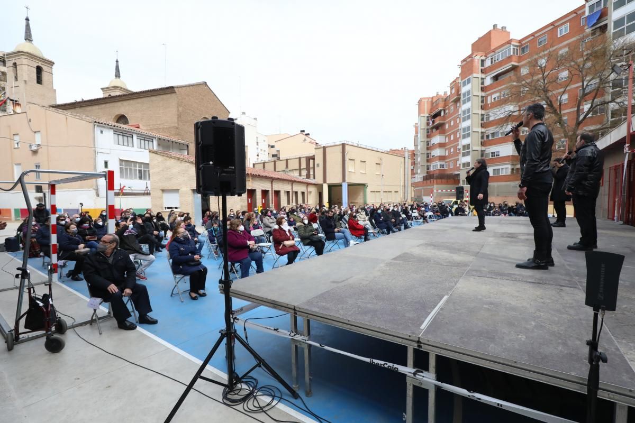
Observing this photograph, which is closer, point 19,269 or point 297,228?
point 19,269

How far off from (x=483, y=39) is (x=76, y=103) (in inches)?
1838

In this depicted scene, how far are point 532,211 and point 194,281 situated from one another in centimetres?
520

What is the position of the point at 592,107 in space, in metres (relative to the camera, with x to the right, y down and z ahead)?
(18.15, -6.87, 20.58)

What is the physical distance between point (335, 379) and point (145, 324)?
2958mm

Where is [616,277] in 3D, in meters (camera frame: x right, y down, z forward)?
(1.38, 0.31, 1.44)

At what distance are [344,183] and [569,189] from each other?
103 ft

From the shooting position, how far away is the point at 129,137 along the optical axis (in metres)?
24.9

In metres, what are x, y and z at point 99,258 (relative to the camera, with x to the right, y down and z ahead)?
(-2.99, 0.64, 4.27)

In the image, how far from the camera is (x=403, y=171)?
4588cm

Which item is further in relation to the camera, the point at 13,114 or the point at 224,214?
the point at 13,114

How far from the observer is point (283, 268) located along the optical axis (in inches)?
165

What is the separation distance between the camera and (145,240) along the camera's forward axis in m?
8.98

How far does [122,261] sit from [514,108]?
37.9m

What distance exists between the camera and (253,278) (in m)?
3.73

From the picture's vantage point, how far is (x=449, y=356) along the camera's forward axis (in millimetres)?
1958

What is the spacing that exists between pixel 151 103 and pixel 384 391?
34.6 m

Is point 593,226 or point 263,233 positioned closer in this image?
point 593,226

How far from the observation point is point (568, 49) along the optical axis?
76.1 feet

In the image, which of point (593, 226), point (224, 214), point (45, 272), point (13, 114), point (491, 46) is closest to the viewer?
point (224, 214)

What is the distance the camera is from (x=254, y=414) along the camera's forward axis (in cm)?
248

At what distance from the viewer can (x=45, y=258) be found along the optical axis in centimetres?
784

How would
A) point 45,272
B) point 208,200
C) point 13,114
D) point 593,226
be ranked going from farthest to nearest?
1. point 13,114
2. point 208,200
3. point 45,272
4. point 593,226
